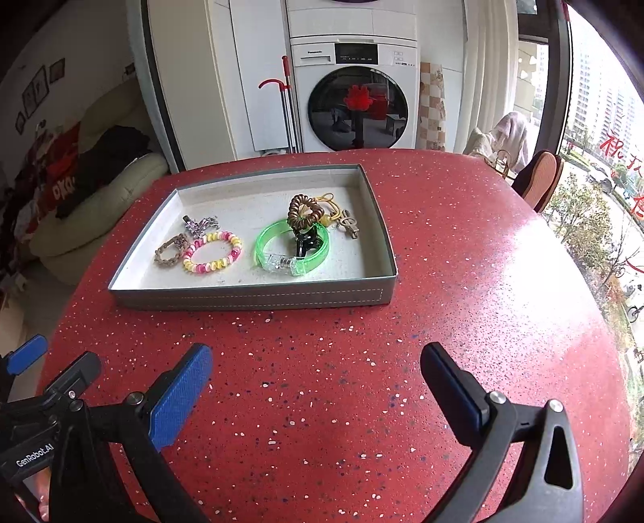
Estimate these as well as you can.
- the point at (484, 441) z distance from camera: 45 mm
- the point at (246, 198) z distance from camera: 341 mm
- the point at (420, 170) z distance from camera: 375 mm
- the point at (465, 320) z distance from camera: 187 mm
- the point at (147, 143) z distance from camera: 984 mm
